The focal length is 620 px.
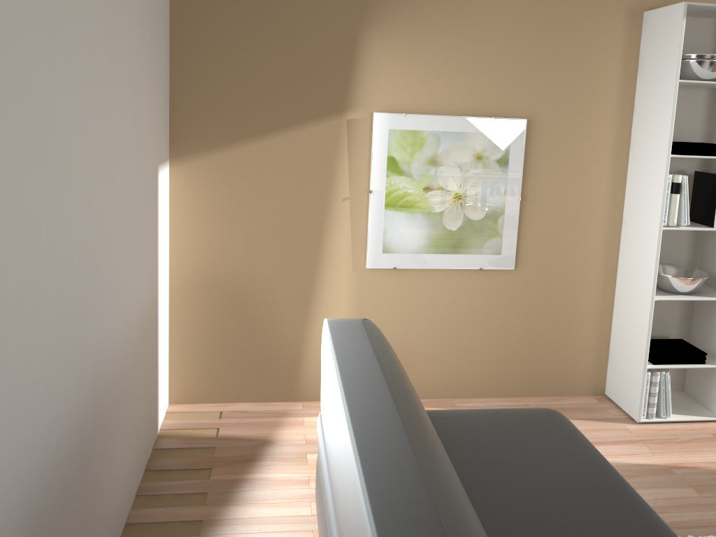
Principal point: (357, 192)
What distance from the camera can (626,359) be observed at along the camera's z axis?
3344 mm

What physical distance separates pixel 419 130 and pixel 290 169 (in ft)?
2.27

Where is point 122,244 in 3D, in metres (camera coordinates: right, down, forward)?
(-0.83, 0.18, 2.16)

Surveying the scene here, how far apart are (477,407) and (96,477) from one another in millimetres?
2062

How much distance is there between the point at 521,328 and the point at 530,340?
3.6 inches

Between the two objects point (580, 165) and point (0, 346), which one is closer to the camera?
point (0, 346)

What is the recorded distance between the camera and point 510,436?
6.96 ft

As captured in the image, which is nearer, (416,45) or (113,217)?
(113,217)

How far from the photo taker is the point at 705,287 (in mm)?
3412

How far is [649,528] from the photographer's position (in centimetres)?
168

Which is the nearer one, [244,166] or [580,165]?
[244,166]

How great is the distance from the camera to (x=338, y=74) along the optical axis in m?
3.10

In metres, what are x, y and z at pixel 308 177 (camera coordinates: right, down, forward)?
(-0.25, -0.08, 3.16)

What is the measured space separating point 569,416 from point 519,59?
191 centimetres

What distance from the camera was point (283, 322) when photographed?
324 centimetres

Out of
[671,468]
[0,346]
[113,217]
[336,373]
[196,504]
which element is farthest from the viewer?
[671,468]

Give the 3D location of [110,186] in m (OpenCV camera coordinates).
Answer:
(-0.80, -0.02, 1.99)

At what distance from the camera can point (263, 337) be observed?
3241 millimetres

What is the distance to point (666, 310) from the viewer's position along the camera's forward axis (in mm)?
3518

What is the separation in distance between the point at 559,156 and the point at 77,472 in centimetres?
265

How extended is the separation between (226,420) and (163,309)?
0.64 m

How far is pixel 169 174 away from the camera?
307 cm

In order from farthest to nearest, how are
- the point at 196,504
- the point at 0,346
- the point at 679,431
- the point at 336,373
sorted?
the point at 679,431 → the point at 196,504 → the point at 336,373 → the point at 0,346
